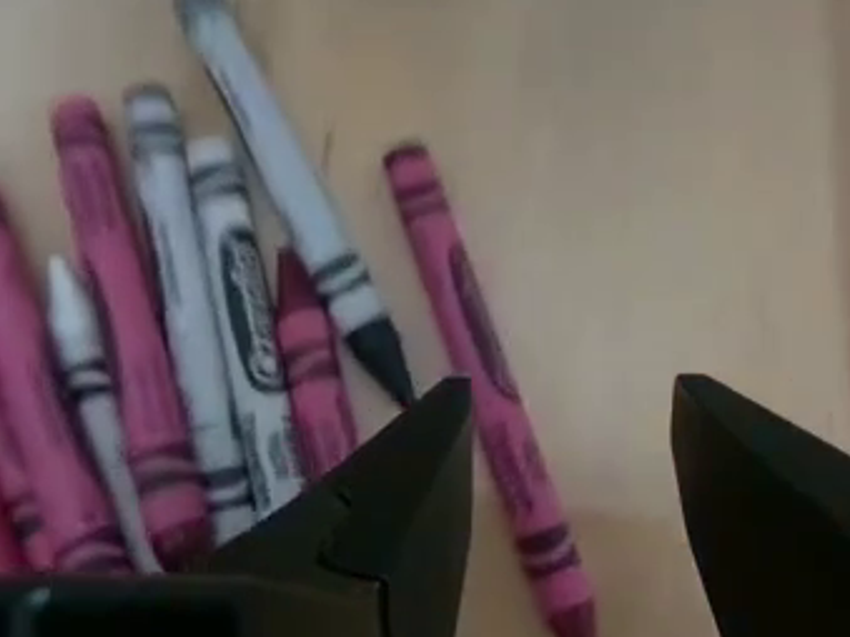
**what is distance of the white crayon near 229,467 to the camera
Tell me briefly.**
About 12.0 cm.

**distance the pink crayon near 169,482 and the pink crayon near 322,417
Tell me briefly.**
2.3 cm or so.

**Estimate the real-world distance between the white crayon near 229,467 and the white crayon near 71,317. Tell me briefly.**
Straight line: 3.5 cm.

